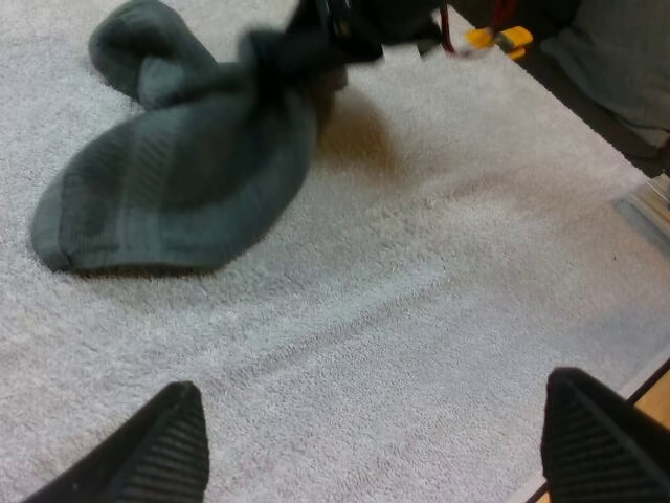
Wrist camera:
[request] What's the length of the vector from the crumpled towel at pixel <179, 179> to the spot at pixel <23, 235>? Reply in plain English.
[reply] The Euclidean distance from the crumpled towel at pixel <179, 179> to the spot at pixel <23, 235> measures 9.2 centimeters.
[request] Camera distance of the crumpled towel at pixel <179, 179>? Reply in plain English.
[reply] Seen from the camera, the crumpled towel at pixel <179, 179> lies at a depth of 38.9 centimeters.
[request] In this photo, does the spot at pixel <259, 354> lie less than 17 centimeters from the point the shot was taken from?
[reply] no
